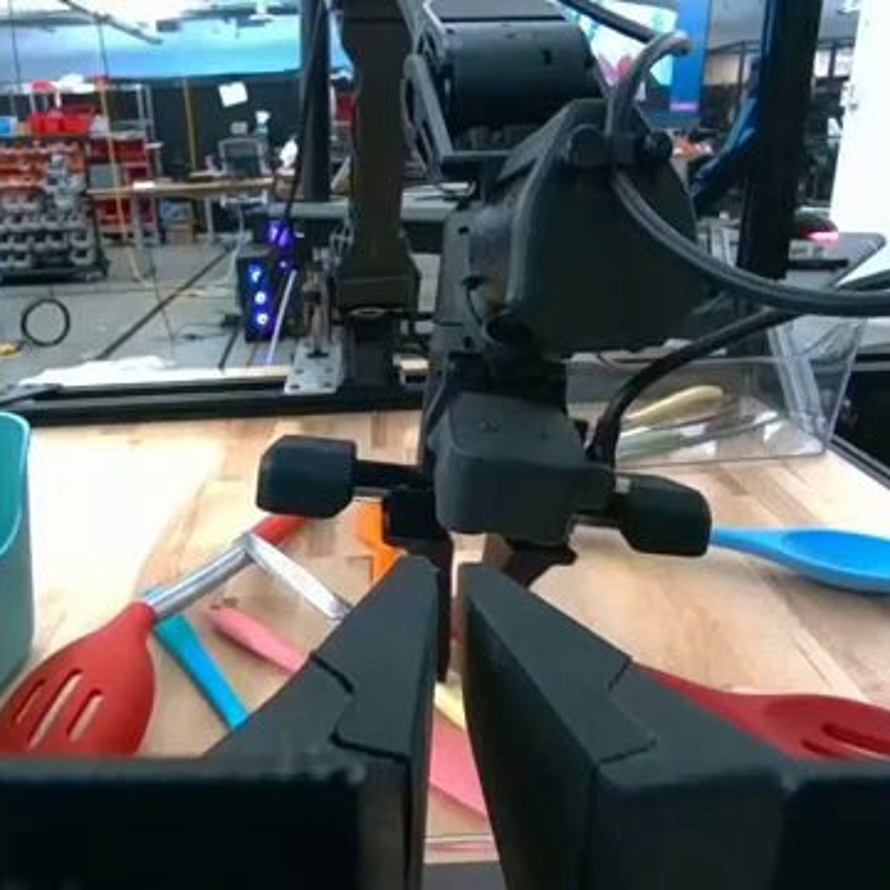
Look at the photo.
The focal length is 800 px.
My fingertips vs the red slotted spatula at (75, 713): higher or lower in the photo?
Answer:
The fingertips are higher in the photo.
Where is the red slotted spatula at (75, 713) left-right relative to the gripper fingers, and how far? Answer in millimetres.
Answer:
Best guess: 139 millimetres left.
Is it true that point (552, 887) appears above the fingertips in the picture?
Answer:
No.
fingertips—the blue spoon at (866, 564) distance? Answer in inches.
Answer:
17.6 inches, roughly.
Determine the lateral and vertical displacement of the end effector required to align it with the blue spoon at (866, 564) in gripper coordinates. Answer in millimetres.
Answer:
It's 275 millimetres right and 162 millimetres down.
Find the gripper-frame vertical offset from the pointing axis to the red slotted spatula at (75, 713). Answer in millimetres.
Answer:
Shift 170 millimetres down.
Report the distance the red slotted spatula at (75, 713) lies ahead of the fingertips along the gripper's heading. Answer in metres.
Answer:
0.190 metres forward.
